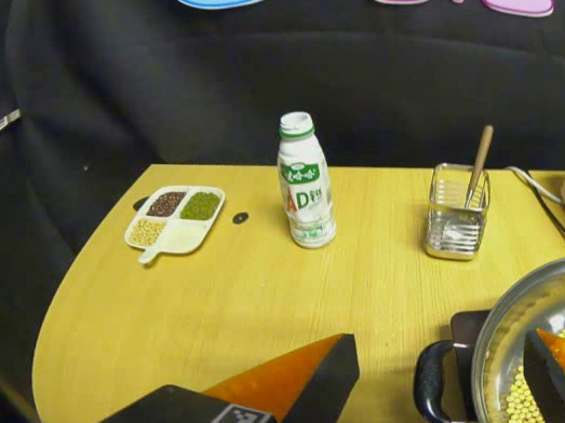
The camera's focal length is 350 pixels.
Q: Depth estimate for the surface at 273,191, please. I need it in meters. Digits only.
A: 0.631
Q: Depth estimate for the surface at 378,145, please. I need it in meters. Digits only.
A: 0.683
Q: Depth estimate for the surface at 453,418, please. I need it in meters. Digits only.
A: 0.244
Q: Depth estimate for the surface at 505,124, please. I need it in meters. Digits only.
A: 0.575
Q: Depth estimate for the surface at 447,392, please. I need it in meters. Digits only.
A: 0.268
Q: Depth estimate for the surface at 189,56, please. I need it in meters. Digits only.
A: 0.627
